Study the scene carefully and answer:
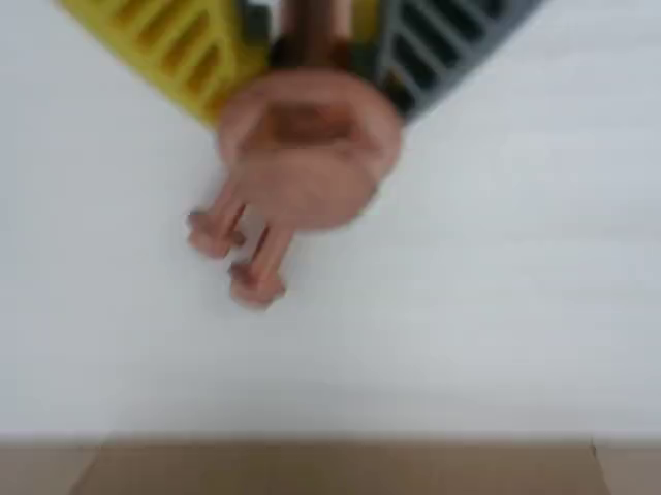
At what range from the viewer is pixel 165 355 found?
28.5cm

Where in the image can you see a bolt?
(311, 150)

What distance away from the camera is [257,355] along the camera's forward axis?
283 mm
